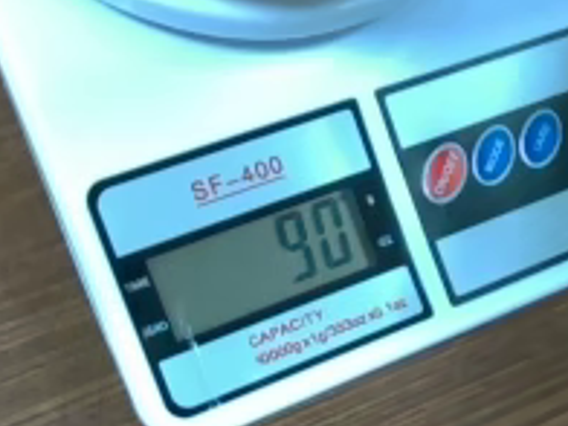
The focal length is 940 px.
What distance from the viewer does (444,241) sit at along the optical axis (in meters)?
0.230

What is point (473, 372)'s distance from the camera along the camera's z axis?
0.787 ft

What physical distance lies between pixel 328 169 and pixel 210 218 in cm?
3.1

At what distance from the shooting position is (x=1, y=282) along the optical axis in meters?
0.221

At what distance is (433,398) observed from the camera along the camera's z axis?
0.236 m

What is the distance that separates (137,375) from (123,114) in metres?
0.058

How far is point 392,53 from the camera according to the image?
0.766 feet

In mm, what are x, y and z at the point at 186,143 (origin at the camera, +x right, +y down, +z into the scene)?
(-22, -15, 217)

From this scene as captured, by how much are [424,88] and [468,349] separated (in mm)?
67

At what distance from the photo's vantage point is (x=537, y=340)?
24.6 cm

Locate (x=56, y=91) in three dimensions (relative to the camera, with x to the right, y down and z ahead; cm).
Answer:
(-4.9, -2.6, 21.2)

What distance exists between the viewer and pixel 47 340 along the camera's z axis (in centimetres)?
22.0

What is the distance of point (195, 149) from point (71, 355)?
0.056 meters

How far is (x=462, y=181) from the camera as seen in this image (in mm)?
234

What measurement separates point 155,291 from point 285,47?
0.065 metres

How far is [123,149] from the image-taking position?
0.213 meters

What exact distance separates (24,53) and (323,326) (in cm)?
8.9

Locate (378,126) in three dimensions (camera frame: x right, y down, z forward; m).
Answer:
(0.023, -0.020, 0.230)
